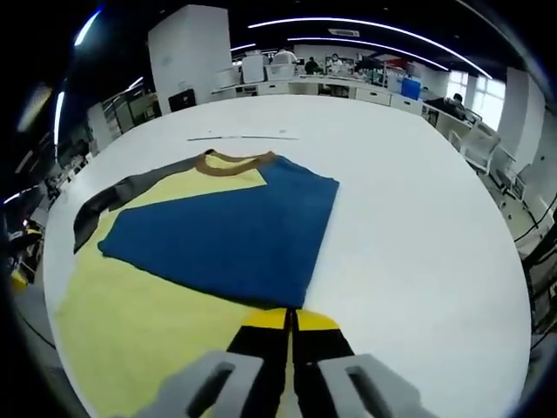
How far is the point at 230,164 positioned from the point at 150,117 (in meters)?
5.90

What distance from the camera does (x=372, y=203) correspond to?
0.635 ft

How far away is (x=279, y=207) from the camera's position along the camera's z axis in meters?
0.19

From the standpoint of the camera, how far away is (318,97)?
2.193 ft

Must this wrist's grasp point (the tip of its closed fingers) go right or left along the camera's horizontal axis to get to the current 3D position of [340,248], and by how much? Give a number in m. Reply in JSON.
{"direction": "right", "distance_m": 0.036}

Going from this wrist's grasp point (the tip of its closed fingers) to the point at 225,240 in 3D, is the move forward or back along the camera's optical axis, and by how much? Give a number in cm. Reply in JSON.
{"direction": "forward", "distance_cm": 3.3}

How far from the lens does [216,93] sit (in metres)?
2.15

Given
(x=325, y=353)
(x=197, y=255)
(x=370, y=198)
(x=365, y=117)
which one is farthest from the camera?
(x=365, y=117)

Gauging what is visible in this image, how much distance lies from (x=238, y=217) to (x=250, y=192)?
4.1 centimetres

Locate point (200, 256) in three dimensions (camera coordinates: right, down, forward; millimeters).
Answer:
(-77, 30, 150)

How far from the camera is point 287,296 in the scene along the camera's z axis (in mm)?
119

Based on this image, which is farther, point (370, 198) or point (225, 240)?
point (370, 198)

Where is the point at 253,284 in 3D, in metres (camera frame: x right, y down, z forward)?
(-0.025, 0.046, 0.131)

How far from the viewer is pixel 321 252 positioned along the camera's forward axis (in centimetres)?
15.4

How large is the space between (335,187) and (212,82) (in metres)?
3.04

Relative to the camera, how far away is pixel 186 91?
1781 mm

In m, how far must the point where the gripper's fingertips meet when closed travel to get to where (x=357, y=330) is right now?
0.05

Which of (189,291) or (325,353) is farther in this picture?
(189,291)

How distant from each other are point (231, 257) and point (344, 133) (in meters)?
0.34

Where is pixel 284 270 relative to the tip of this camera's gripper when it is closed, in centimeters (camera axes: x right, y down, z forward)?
(-1.3, -2.0, 0.7)

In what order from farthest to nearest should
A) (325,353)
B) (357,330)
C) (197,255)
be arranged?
(197,255) → (357,330) → (325,353)

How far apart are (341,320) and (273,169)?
0.20 meters

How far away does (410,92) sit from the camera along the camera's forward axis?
137.7 cm

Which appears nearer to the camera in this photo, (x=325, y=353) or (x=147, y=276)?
(x=325, y=353)

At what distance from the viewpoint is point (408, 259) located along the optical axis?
0.462 feet

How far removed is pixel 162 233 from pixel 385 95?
7.353 feet

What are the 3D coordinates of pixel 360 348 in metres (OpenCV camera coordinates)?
(0.051, 0.086, 0.097)
